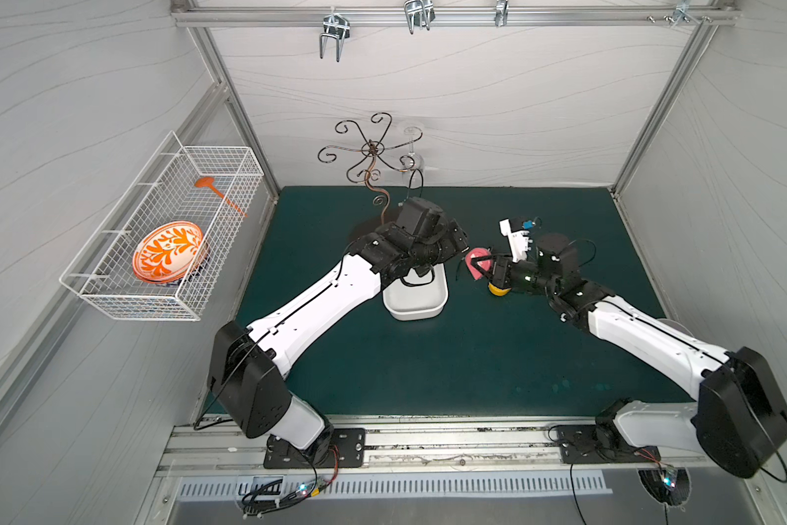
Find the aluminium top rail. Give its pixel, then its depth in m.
(319, 16), 0.795 m
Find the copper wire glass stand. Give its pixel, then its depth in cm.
(374, 151), 88.2 cm
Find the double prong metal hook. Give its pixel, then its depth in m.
(336, 24), 0.793 m
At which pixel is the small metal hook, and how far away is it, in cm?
(501, 13), 80.0 cm
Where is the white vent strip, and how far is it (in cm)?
(191, 485), 70.6 cm
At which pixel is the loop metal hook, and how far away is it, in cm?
(419, 12), 78.1 cm
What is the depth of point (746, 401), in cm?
46.7
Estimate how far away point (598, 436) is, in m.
0.679
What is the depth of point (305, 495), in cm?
68.0
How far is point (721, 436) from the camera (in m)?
0.426
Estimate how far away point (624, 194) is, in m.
1.264
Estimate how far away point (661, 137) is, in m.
1.068
